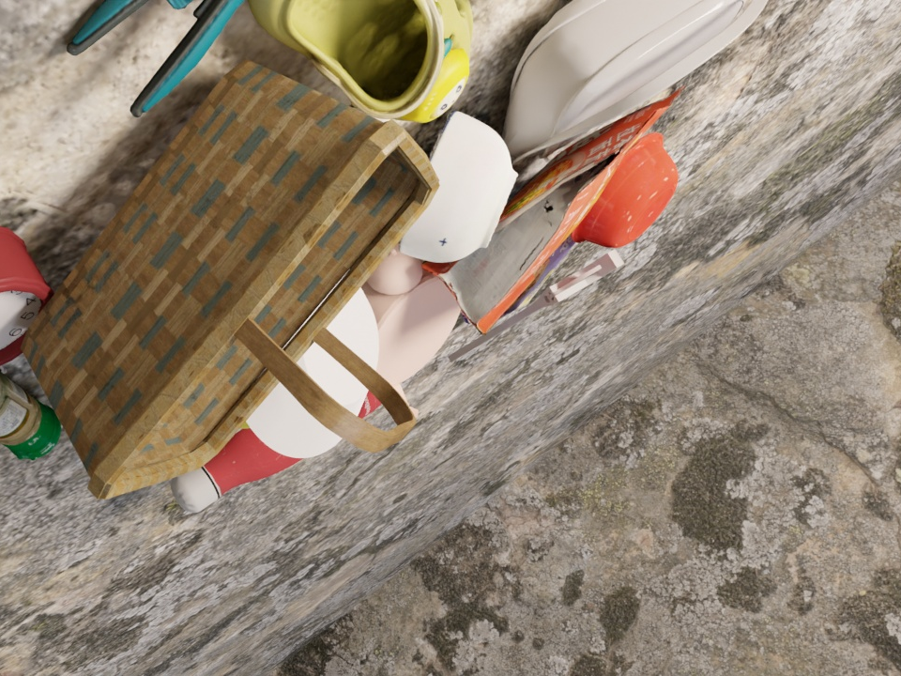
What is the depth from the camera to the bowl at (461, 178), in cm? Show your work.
Opposite edges: (485, 123), (430, 262)
Actual size across the line of sight ~ 11.3 cm
Size in the image = sqrt((485 - 430)**2 + (262 - 123)**2) = 149 px
Focal length ~ 860 px
Depth = focal length * actual size / size in the image = 860 * 11.3 / 149 = 65.2 cm
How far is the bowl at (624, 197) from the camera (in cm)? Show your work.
Opposite edges: (654, 132), (579, 242)
Actual size across the line of sight ~ 13.2 cm
Size in the image = sqrt((654 - 579)**2 + (242 - 132)**2) = 133 px
Depth = focal length * actual size / size in the image = 860 * 13.2 / 133 = 85.4 cm
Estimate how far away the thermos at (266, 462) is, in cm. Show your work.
Opposite edges: (173, 495), (374, 394)
Actual size across the line of sight ~ 22.6 cm
Size in the image = sqrt((374 - 173)**2 + (495 - 394)**2) = 225 px
Depth = focal length * actual size / size in the image = 860 * 22.6 / 225 = 86.4 cm
